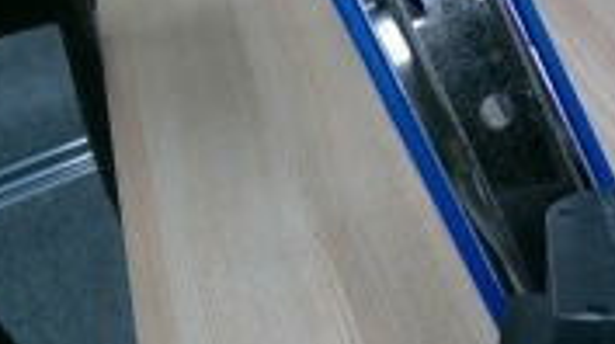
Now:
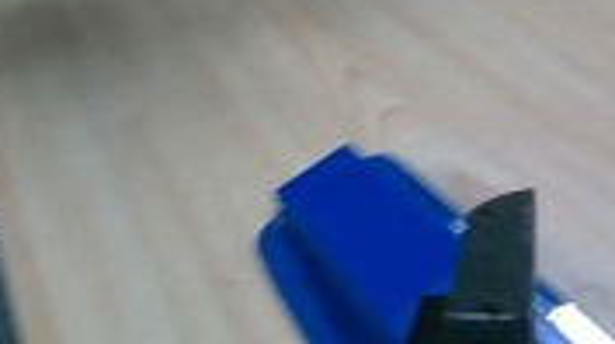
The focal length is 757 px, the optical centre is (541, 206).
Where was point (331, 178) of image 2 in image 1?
moved
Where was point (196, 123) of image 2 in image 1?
[416, 254]
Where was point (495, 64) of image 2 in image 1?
out of view
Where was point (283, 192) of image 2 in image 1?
moved
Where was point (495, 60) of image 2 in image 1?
out of view
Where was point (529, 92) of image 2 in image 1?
out of view
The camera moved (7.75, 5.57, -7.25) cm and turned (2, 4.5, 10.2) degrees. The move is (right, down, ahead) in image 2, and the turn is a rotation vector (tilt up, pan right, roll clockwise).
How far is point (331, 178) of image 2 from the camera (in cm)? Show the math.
Same point in image 1: it moved, so can't triangulate
Depth ≈ 18.5 cm
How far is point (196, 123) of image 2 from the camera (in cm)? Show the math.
Same point in image 1: (416, 254)
Lens distortion: small
With the camera's turn undone = (416, 254) rotated by (-2, -4.5, -10.2) degrees = (367, 309)
Disparity in y = 309 − 123 = 186 px
Pixels from centre = 309 − 206 = 103 px
Depth = (focal length × move down − pixels from centre × move ahead) / disparity = (757 × 5.57 − 103 × (-7.25)) / 186 = (4216.49 − (-746.75)) / 186 = 4963.24 / 186 = 26.7 cm
